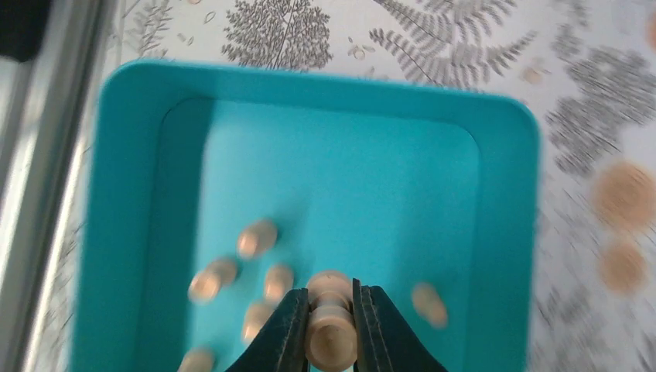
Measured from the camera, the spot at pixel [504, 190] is 0.163 m away.
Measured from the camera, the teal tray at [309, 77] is 0.135 m away.
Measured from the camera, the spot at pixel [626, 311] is 0.195 m away.
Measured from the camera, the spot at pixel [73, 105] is 0.188 m away.
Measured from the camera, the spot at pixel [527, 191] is 0.143 m away.
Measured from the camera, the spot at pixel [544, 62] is 0.197 m away.
